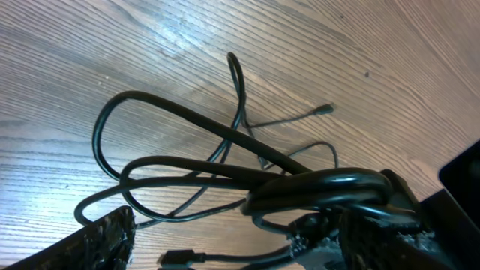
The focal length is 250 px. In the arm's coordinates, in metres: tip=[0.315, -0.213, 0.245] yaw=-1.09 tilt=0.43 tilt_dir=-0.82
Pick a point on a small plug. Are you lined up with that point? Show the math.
Small plug: at (325, 109)
Spot straight below the gripper: (160, 100)
Error right in the picture ≈ 0.274 m
Error up in the picture ≈ -0.036 m
Picture right, in the arm's axes = (cos(yaw), sin(yaw)) = (cos(-1.09), sin(-1.09)) = (0.462, -0.887)
Picture up, in the arm's axes = (-sin(yaw), cos(yaw)) = (0.887, 0.462)
Move = error right × picture right + error up × picture up = 0.274 × (0.462, -0.887) + (-0.036) × (0.887, 0.462) = (0.095, -0.260) m
Target = tip + move = (0.315, -0.213) + (0.095, -0.260) = (0.410, -0.473) m
Length of the move = √(0.095² + (-0.260)²) = 0.277 m
Lined up (within 0.02 m)? 0.277 ≥ 0.02, so no
